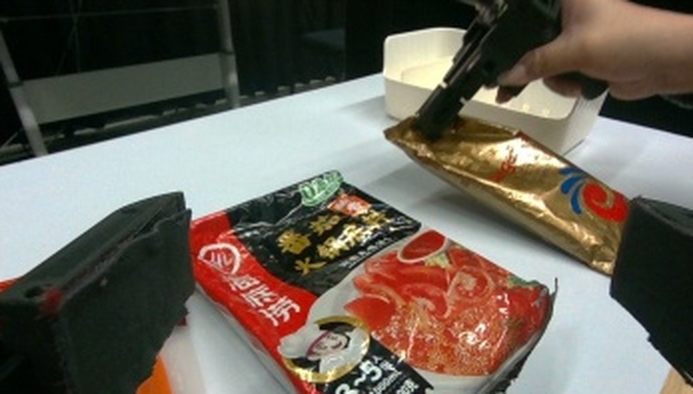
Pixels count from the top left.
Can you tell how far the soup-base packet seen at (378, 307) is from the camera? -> 0.207 m
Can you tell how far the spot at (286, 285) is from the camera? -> 0.247 m
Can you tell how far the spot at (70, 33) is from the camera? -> 1.692 m
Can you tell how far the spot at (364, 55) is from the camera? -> 1.553 m
